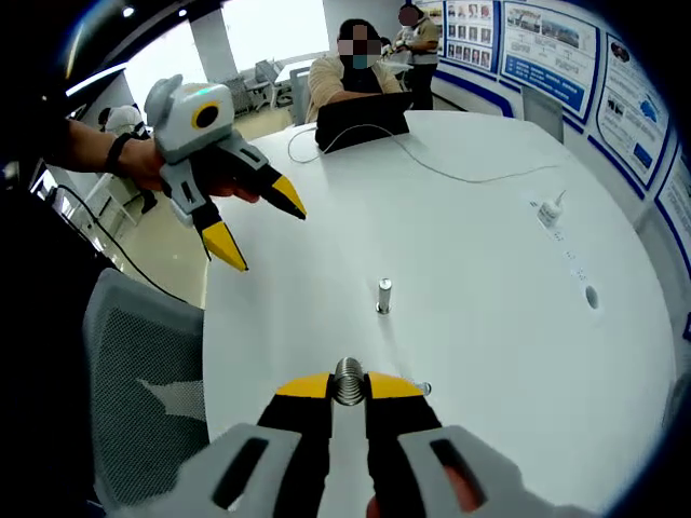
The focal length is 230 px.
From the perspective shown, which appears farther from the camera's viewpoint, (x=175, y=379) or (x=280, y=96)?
(x=280, y=96)

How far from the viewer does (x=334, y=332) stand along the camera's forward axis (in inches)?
9.50

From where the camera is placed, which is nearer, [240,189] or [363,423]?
[363,423]

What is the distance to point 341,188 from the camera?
373 mm

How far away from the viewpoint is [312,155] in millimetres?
450

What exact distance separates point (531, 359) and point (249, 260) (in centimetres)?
40.0

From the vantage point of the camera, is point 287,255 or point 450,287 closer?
point 450,287

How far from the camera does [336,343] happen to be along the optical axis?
0.235 m

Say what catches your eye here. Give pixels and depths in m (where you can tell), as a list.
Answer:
- small spring [346, 380]
- grey chair [140, 378]
- person [356, 77]: 0.765 m

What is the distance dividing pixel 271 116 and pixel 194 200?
3.578 meters

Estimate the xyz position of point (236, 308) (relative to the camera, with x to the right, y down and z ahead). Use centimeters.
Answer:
(-14.7, 5.4, 26.7)

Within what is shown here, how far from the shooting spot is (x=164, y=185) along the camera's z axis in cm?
14.9

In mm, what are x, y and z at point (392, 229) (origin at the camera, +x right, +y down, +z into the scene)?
(60, -53, 313)

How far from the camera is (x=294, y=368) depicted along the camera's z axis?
0.222 metres

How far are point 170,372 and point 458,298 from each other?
384 millimetres

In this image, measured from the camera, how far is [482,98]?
73.38 inches

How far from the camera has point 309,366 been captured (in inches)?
8.78

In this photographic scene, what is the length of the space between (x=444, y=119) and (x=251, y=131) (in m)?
2.926
